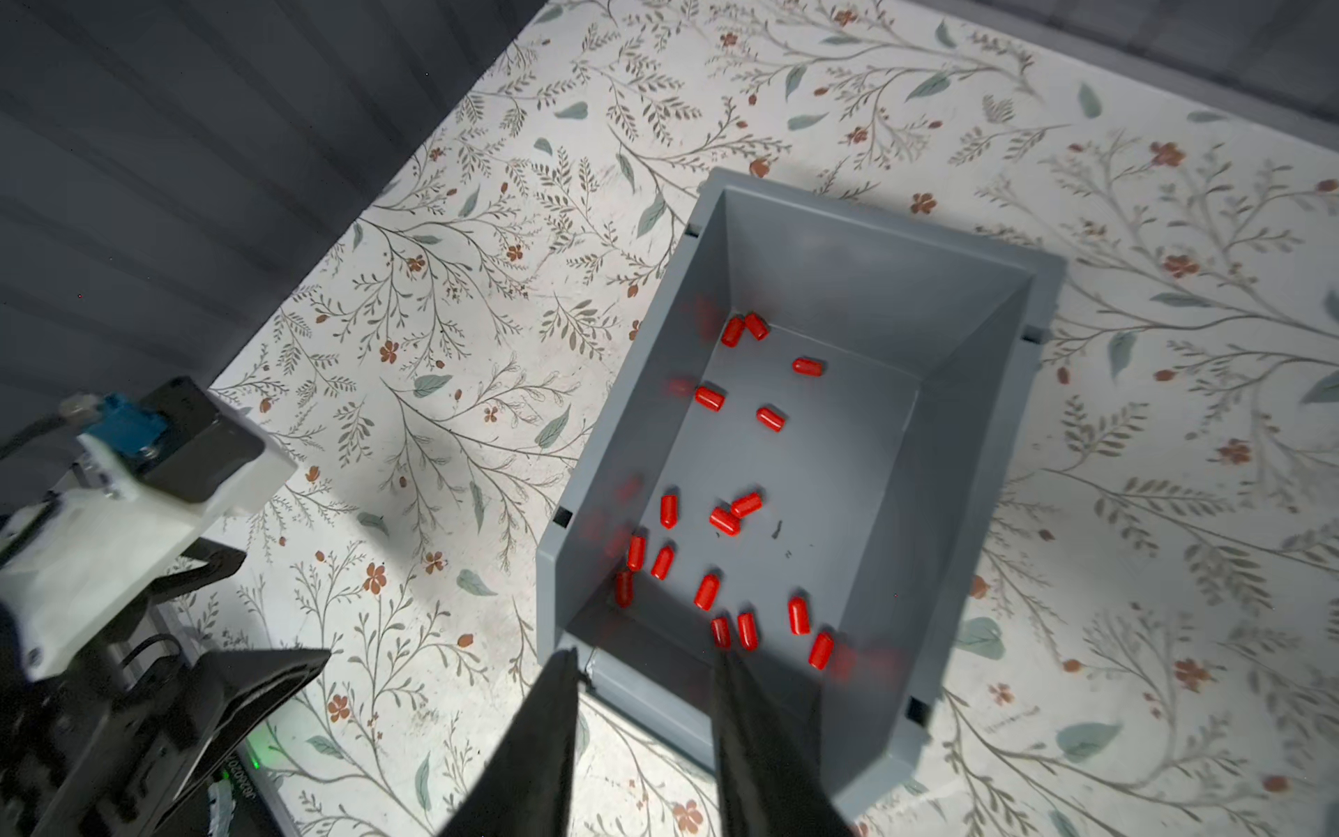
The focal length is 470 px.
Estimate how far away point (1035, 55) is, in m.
0.342
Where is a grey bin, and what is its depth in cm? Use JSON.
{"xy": [923, 306], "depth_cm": 23.6}
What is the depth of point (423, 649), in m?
0.311
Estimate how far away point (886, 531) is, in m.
0.252
